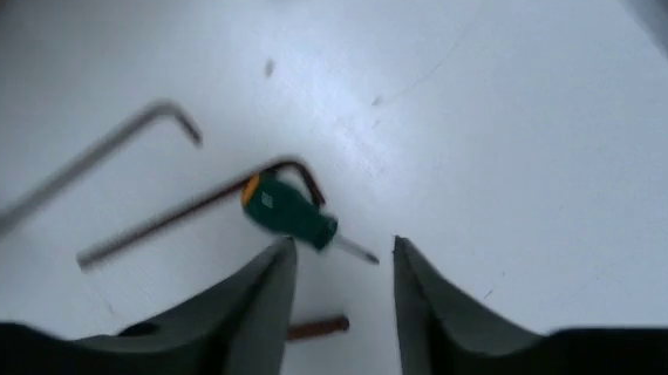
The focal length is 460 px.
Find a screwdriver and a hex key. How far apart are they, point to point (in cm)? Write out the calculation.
Screwdriver: at (274, 204), depth ~ 28.8 cm
Hex key: at (181, 212), depth ~ 30.7 cm
Offset across the image ~ 6.7 cm
Depth offset = 30.7 - 28.8 = 1.9 cm
Distance = sqrt(offset across the image**2 + depth offset**2) = sqrt(6.7**2 + 1.9**2) = 7.0 cm
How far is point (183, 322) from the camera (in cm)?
7.9
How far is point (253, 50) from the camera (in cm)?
30.6
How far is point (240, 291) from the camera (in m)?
0.097
